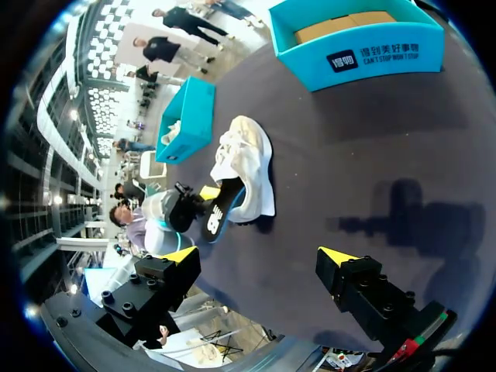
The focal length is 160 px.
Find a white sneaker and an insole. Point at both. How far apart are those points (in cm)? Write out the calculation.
White sneaker: pixel (243, 155), depth ≈ 35.6 cm
Insole: pixel (231, 193), depth ≈ 33.1 cm
Offset across the image ≈ 8.7 cm
Depth offset = 35.6 - 33.1 = 2.5 cm
Distance = √(offset across the image² + depth offset²) = √(8.7² + 2.5²) = 9.1 cm
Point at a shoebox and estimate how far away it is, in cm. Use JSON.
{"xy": [191, 105], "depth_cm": 53.0}
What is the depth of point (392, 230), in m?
0.213
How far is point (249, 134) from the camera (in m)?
0.379
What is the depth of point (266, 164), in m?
0.391
